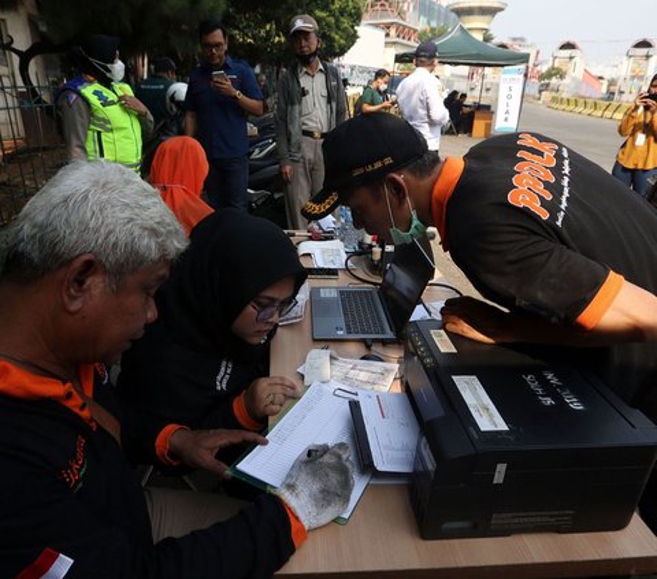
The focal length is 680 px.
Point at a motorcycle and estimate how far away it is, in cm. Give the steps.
Location: (266, 174)
Edges: (260, 117), (271, 221)
Span in the image = √((271 − 260)² + (221 − 117)²) = 105 px
Real span ≈ 63.8 cm
Distance from the camera = focal length × real span / span in the image = 680 × 63.8 / 105 = 413.2 cm
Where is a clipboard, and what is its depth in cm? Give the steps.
Location: (303, 433)
Edges: (245, 481), (356, 394)
Span in the image = √((356 − 245)² + (481 − 394)²) = 141 px
Real span ≈ 26.9 cm
Distance from the camera = focal length × real span / span in the image = 680 × 26.9 / 141 = 129.7 cm
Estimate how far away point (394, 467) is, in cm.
120.3
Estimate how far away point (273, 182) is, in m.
4.140
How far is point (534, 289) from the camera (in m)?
1.155
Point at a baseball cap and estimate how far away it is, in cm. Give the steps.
Location: (363, 156)
Edges: (301, 208), (407, 122)
Span in the image = √((407 − 301)² + (208 − 122)²) = 136 px
Real span ≈ 28.8 cm
Distance from the camera = focal length × real span / span in the image = 680 × 28.8 / 136 = 144.0 cm
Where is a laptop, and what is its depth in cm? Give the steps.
Location: (374, 300)
Edges: (312, 337), (433, 264)
Span in the image = √((433 − 312)² + (337 − 264)²) = 141 px
Real span ≈ 35.5 cm
Distance from the camera = focal length × real span / span in the image = 680 × 35.5 / 141 = 171.2 cm
